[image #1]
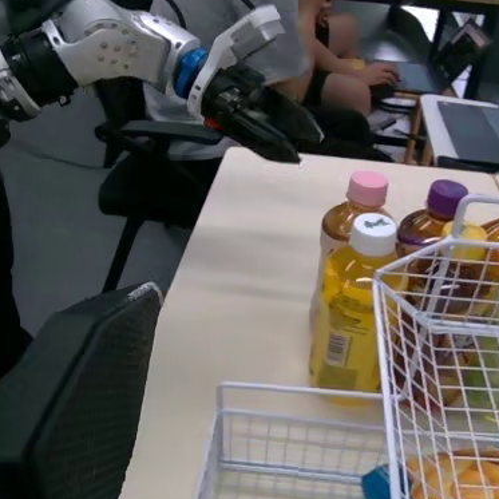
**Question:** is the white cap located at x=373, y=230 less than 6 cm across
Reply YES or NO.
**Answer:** YES

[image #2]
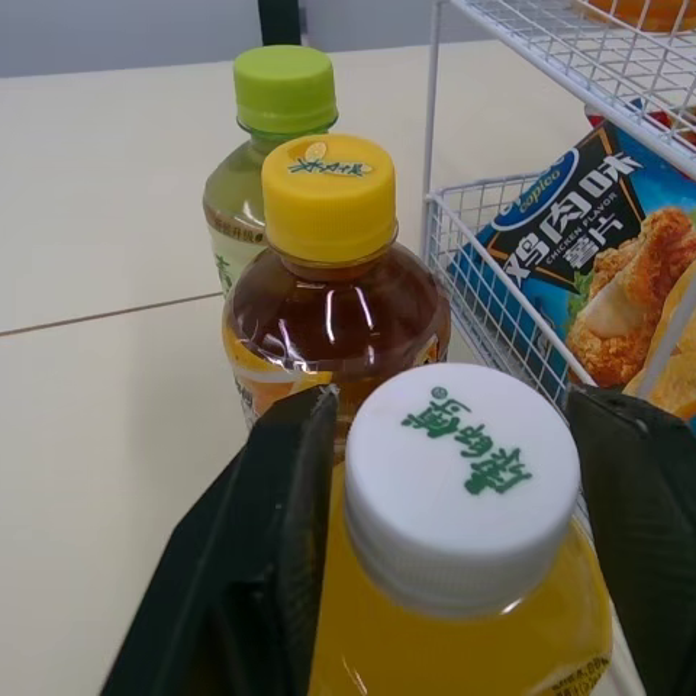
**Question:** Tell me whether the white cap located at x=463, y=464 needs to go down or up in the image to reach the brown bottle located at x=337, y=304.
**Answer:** up

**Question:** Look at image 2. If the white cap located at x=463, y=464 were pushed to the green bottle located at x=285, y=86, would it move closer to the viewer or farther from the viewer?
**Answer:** farther

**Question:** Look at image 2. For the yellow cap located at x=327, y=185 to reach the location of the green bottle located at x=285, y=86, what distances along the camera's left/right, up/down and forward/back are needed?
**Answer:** left by 1.8 cm, then up by 4.0 cm, then forward by 4.2 cm

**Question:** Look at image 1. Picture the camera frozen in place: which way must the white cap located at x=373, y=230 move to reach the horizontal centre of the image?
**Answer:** left

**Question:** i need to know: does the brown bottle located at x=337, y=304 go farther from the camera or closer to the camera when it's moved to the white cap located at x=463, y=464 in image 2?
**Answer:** closer

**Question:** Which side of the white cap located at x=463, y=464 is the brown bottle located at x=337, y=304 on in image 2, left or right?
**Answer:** left

